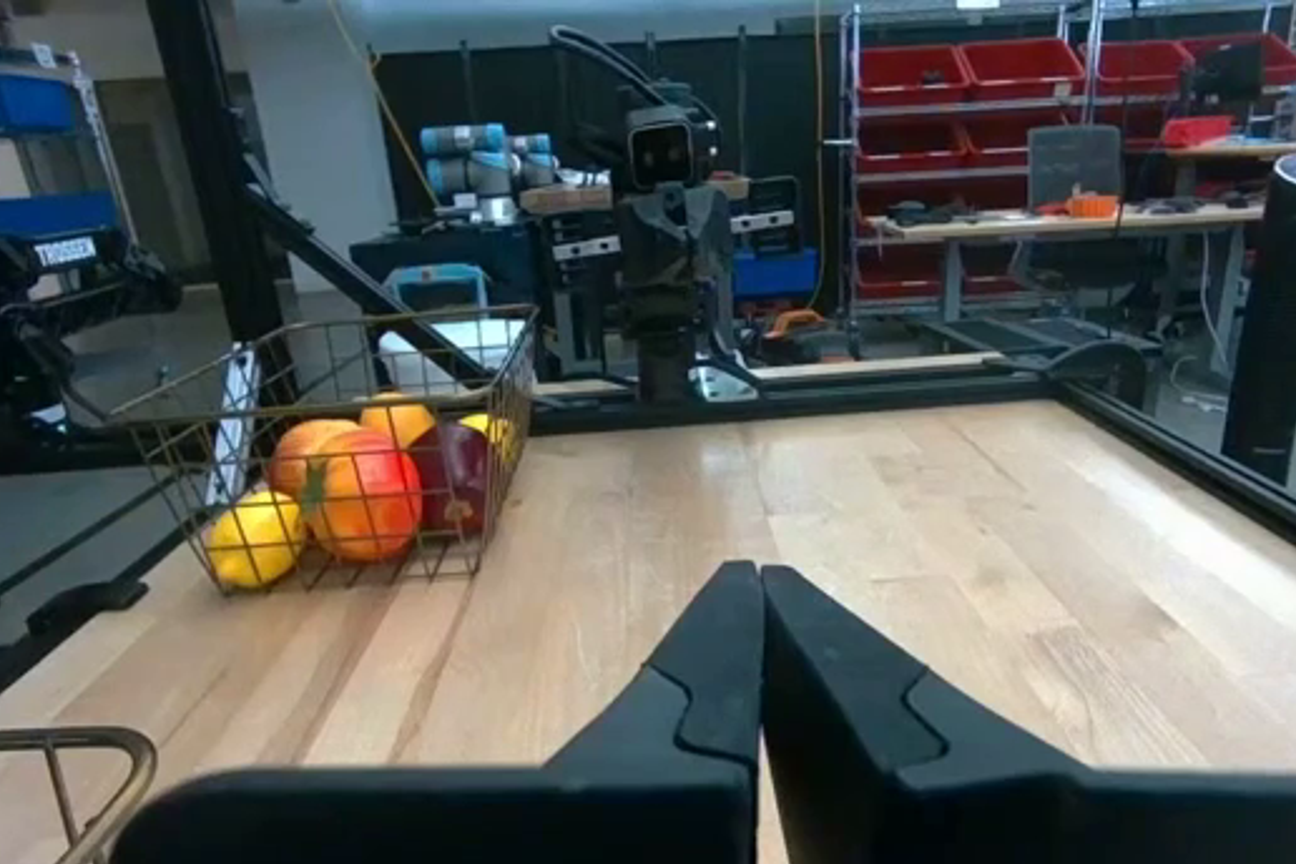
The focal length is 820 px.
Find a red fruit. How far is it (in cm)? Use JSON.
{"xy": [450, 453], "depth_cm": 53.6}
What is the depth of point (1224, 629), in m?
0.41
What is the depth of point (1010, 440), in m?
0.68
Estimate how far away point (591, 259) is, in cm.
58.6
